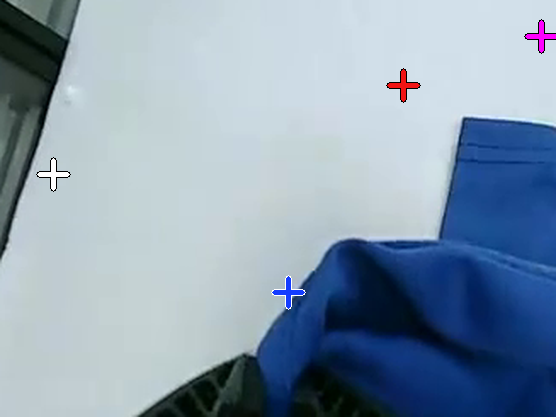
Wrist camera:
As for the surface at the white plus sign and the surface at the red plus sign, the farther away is the surface at the white plus sign.
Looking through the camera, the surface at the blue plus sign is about 13 inches away.
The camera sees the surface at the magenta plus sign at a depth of 12 inches.
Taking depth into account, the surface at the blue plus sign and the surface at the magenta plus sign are 6 inches apart.
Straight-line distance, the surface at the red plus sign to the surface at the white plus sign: 10 inches.
